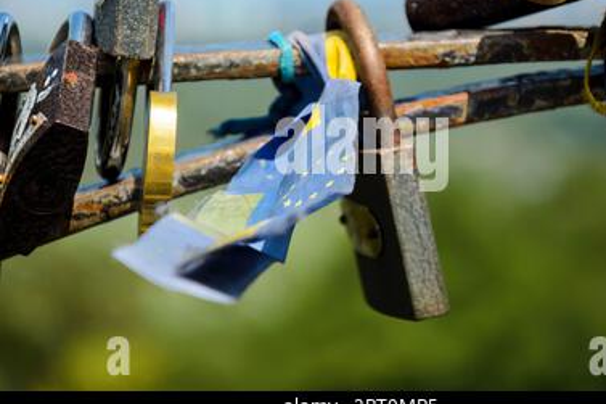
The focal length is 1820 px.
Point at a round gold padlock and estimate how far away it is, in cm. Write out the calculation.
Location: (159, 127)
Endpoints: (143, 232), (169, 2)
Size in the image = √((169 - 143)² + (232 - 2)²) = 231 px
True size ≈ 6.4 cm
Distance = focal length × true size / size in the image = 1820 × 6.4 / 231 = 50.4 cm
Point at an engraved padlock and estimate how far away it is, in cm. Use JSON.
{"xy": [388, 198], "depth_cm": 54.5}
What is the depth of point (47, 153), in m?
0.495
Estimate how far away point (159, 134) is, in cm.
50.1
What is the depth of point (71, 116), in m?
0.494
